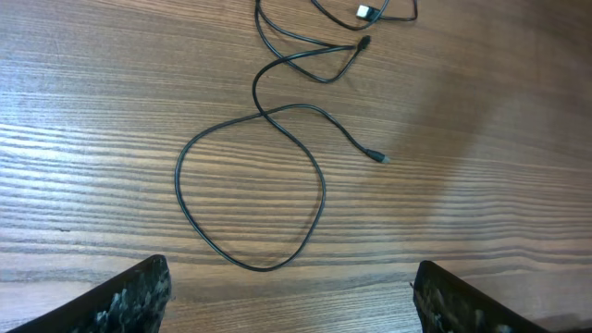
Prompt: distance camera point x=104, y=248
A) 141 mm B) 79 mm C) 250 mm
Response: C) 250 mm

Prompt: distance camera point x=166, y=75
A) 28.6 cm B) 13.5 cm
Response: A) 28.6 cm

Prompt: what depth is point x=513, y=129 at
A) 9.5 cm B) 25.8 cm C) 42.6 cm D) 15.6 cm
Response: C) 42.6 cm

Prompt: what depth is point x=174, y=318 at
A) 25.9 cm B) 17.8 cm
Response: A) 25.9 cm

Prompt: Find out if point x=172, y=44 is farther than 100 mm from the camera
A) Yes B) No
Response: A) Yes

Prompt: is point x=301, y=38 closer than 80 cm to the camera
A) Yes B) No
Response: A) Yes

